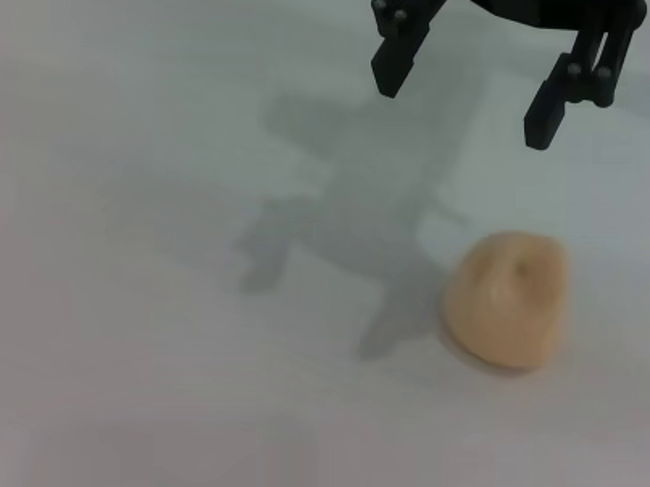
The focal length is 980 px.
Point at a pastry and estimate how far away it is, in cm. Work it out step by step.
Pixel: (508, 299)
Endpoints: (494, 367), (513, 231)
Apparent span = sqrt((513 - 494)^2 + (367 - 231)^2) = 137 px
Actual span ≈ 5.9 cm
Distance from the camera = focal length * actual span / apparent span = 980 * 5.9 / 137 = 42.2 cm
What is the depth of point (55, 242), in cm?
44.8
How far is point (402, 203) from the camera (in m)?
0.518
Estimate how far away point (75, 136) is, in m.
0.520
